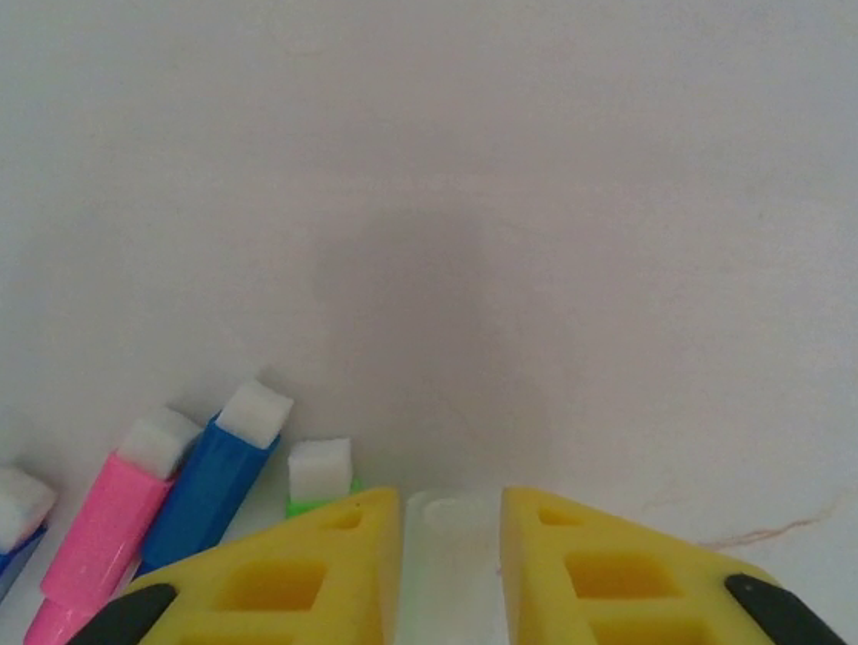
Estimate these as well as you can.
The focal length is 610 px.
Describe the move, relative to the hand, that would put the fingertips at the pink cap @ (96,556). Round it. Tell me briefly. Should be 0.05 meters left, 0.00 meters down and 0.00 meters back.
